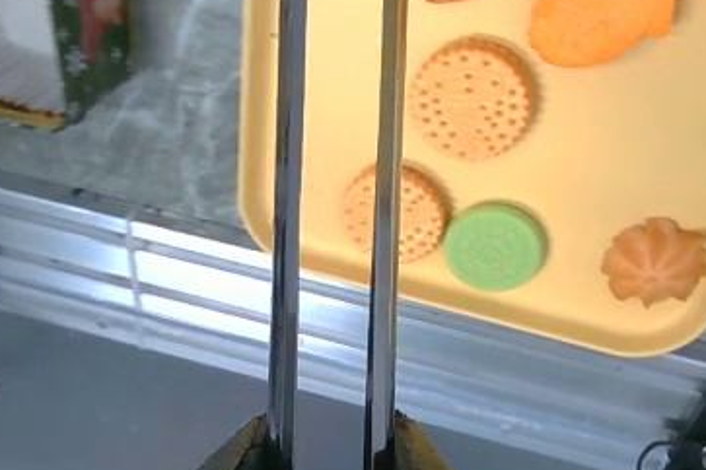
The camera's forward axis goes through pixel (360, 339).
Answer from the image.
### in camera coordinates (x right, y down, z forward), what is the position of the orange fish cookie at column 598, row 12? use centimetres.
(8.3, -11.4, 26.5)

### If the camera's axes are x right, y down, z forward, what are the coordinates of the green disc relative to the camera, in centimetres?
(6.0, -4.2, 34.4)

